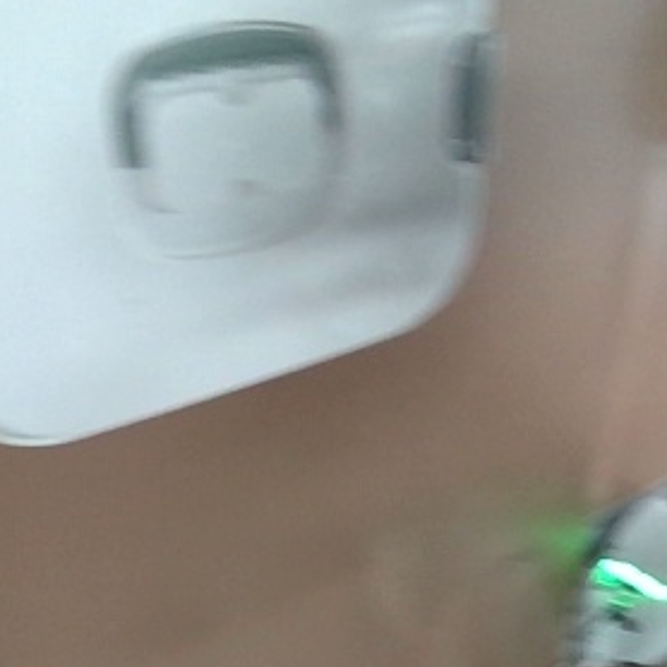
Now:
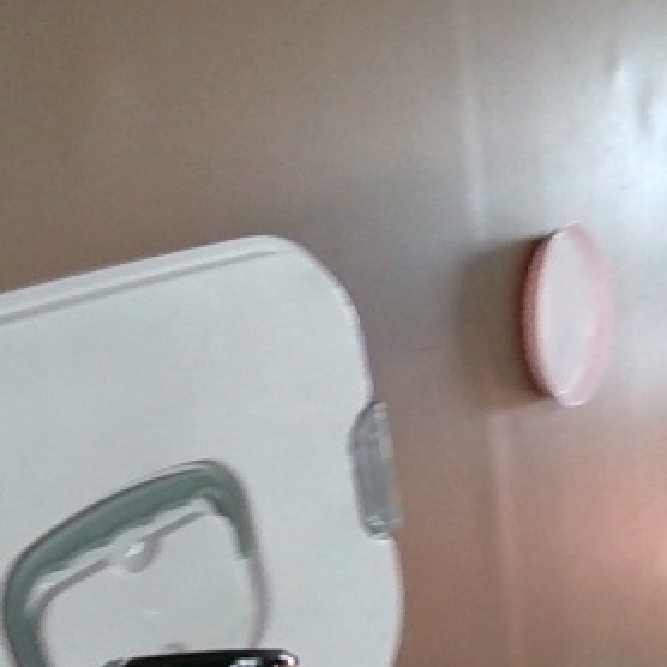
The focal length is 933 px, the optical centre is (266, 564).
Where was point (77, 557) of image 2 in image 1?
[179, 74]
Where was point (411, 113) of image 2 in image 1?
out of view
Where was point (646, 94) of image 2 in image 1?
out of view
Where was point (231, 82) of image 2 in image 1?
out of view
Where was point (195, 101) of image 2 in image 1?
out of view
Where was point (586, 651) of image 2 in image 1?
out of view
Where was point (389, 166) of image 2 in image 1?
out of view
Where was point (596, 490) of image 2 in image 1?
out of view
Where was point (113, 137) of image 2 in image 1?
out of view
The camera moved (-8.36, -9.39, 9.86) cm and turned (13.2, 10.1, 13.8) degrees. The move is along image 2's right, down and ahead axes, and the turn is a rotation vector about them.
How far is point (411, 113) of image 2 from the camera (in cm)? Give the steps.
Same point in image 1: out of view, so can't triangulate
Depth ≈ 67.5 cm
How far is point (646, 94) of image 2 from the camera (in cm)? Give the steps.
Same point in image 1: out of view, so can't triangulate
Depth ≈ 100.7 cm
